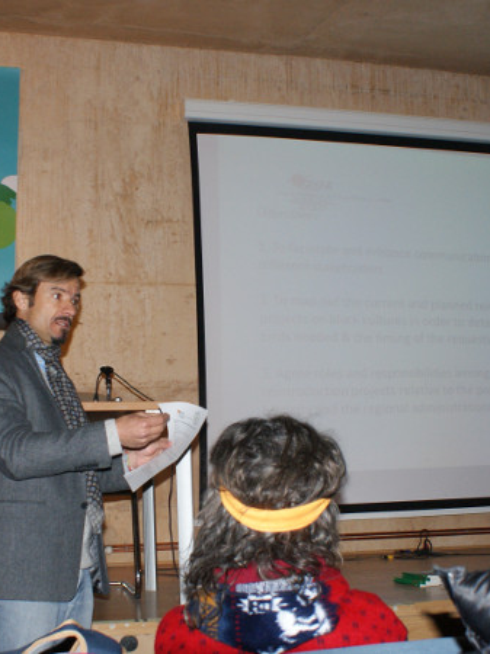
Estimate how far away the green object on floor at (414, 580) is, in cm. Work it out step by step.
Opposite edges: (394, 579), (429, 581)
True span ≈ 14.7 cm
Span in pixels = √((429 − 394)² + (581 − 579)²) = 35 px
Focal length ≈ 750 px
Distance from the camera = focal length × true span ÷ span in pixels = 750 × 14.7 ÷ 35 = 315.0 cm
